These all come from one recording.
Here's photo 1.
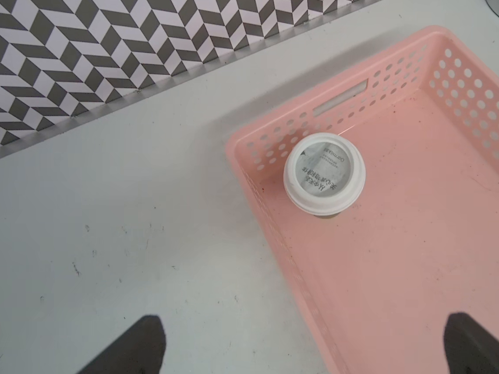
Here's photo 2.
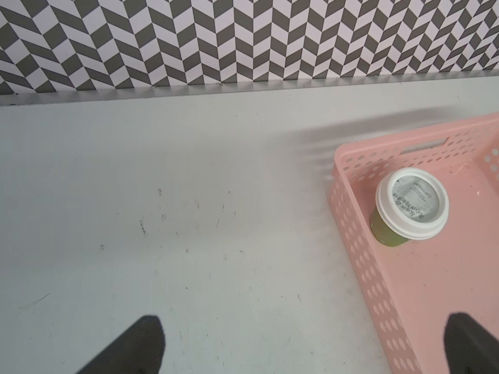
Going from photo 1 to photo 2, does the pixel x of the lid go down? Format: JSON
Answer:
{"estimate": "no"}
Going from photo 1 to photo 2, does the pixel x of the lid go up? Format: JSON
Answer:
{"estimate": "yes"}
